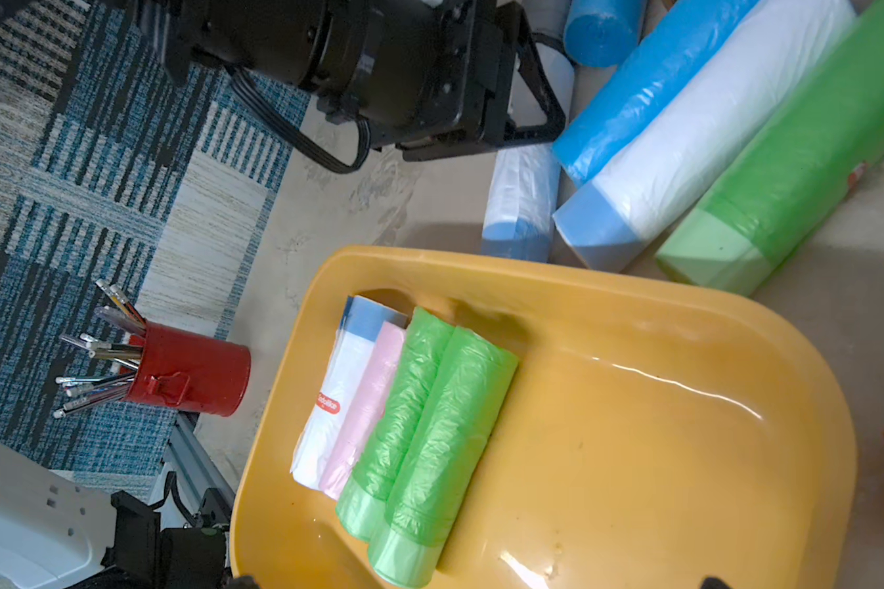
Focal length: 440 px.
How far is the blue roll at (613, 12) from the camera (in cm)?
27.9
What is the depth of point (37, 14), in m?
0.51
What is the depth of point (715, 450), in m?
0.21
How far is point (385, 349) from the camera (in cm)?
33.1
